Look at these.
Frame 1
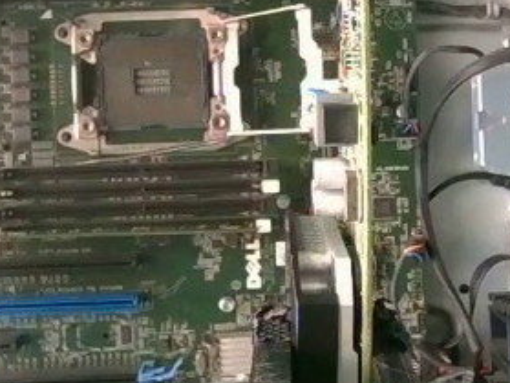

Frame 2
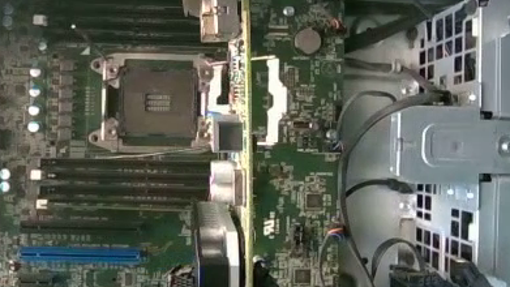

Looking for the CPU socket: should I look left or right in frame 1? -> Left.
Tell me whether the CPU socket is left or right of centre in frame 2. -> Left.
